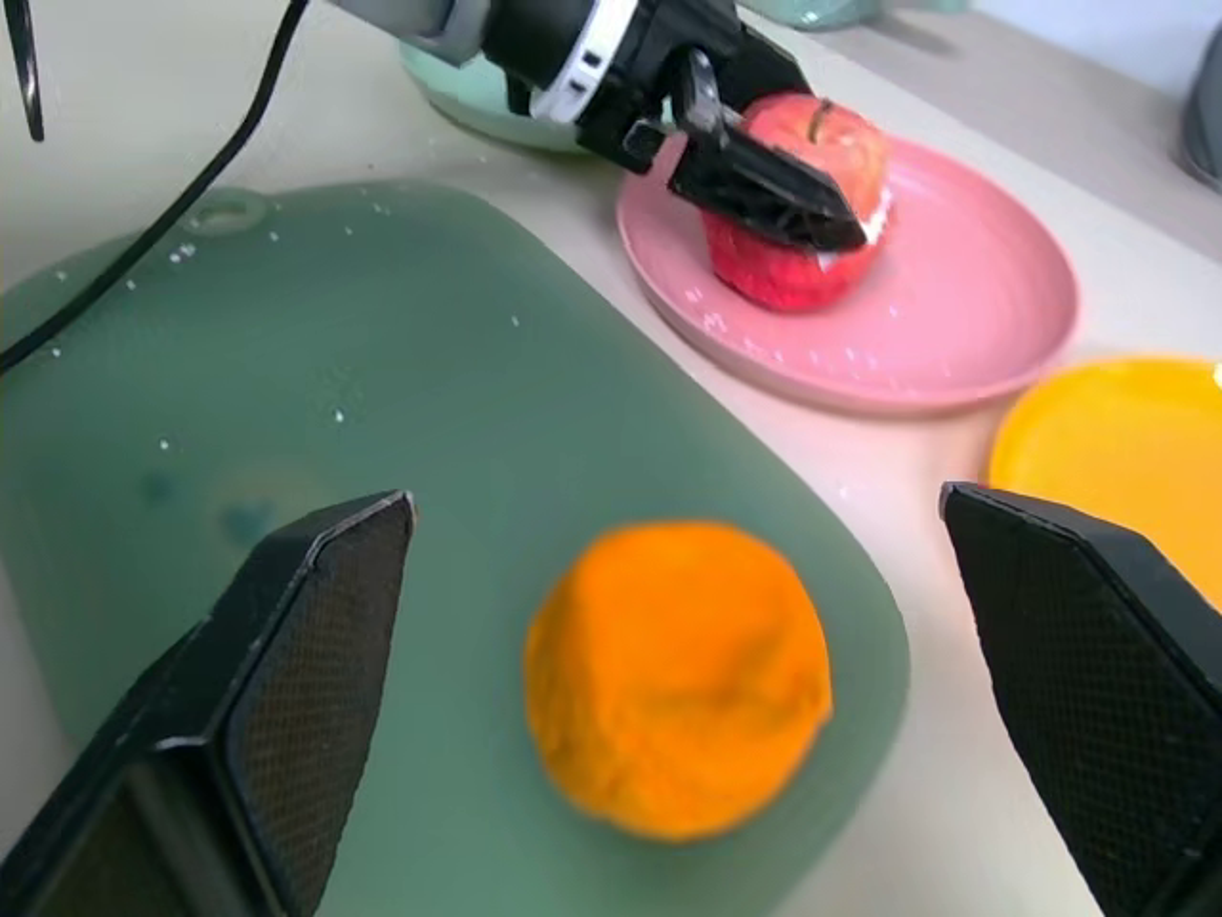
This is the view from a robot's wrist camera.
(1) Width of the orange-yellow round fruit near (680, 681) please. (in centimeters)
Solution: 6.6 cm
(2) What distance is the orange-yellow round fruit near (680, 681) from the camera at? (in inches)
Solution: 5.9 in
